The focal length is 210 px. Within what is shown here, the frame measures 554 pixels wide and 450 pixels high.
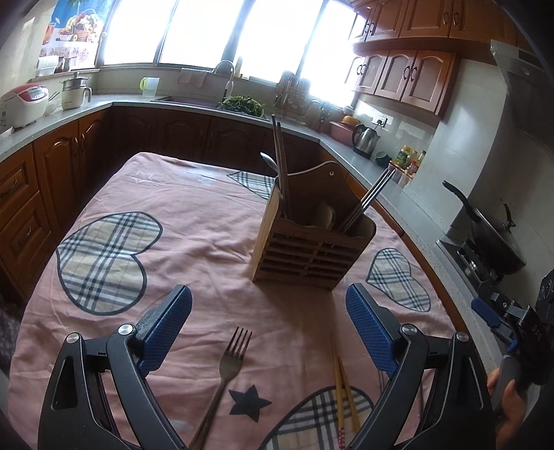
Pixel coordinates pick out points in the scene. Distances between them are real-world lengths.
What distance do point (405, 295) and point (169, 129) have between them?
4.569 feet

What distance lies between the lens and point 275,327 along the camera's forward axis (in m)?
0.26

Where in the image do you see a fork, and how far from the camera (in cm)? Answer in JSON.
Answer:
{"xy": [227, 370], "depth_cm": 19.0}

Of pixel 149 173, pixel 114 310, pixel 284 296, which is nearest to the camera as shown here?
pixel 114 310

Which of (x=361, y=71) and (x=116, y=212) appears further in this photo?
(x=361, y=71)

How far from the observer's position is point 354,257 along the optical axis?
29.3cm

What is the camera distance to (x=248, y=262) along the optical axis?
1.093 feet

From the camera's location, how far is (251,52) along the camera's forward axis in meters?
1.43

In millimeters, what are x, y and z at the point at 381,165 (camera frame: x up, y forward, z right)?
(433, 1309, 808)

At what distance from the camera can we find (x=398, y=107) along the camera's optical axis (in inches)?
43.49

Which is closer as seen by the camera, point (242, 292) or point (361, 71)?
point (242, 292)

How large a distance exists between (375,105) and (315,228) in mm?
1880

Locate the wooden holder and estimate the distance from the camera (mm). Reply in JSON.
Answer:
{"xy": [308, 239], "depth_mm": 266}

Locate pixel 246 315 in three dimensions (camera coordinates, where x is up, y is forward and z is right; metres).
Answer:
(-0.114, 0.257, -0.026)

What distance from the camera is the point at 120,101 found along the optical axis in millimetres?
937

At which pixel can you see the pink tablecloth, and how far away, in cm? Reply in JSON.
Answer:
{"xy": [194, 222], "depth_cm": 36.8}

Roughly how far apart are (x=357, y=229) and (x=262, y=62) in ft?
6.28

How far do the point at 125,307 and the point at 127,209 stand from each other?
0.663ft

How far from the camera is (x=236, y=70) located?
1.38 metres

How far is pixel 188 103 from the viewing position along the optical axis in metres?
1.28
